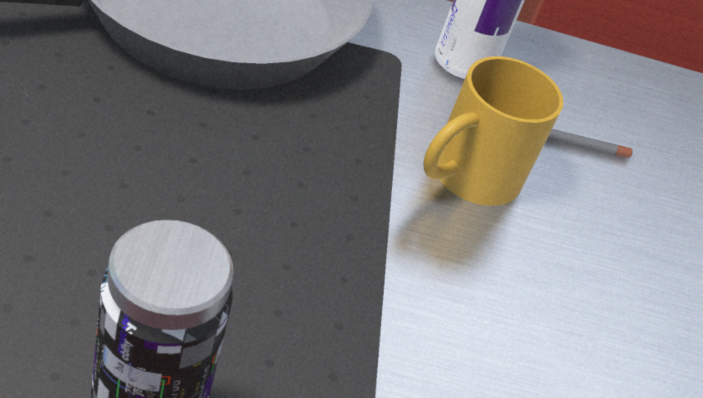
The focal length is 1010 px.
the jar at (x=162, y=313) distance from viewpoint (inches)	17.1
the point at (x=134, y=363) camera depth (inches)	18.1
the mug at (x=492, y=136) range from camera (inches)	27.2
the mug at (x=492, y=136) → the jar at (x=162, y=313) length (inches)	12.8
depth to the point at (x=471, y=49) (inches)	32.0
straight-line distance the point at (x=456, y=36) to the point at (x=471, y=49) (inches)	0.6
closer to viewer the point at (x=481, y=22) vs the point at (x=395, y=302)	point at (x=395, y=302)
dist the point at (x=298, y=85) to the point at (x=288, y=96) (inches)	0.7
